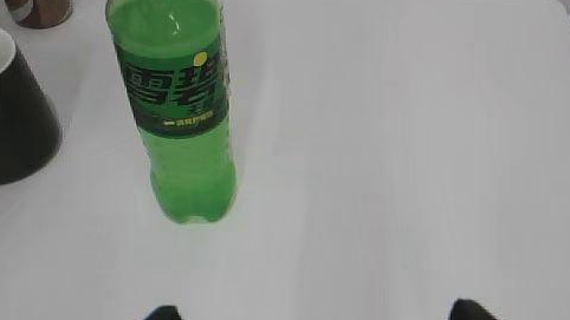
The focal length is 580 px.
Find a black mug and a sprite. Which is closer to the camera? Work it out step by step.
Black mug: pixel (0, 123), depth ≈ 39.2 cm
Sprite: pixel (163, 8), depth ≈ 28.3 cm
Compare the depths: 28.3 < 39.2
Answer: sprite
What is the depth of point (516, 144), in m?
0.48
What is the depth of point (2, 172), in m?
0.42
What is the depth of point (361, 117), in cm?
49.4
